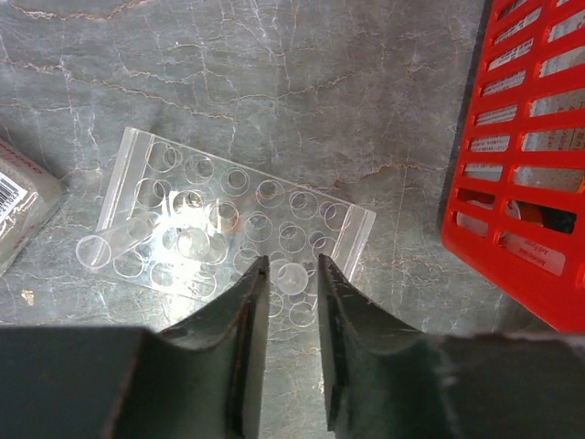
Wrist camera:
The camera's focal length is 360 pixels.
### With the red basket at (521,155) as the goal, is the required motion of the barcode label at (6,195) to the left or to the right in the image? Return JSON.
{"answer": "right"}

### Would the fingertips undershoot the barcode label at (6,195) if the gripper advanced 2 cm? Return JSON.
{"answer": true}

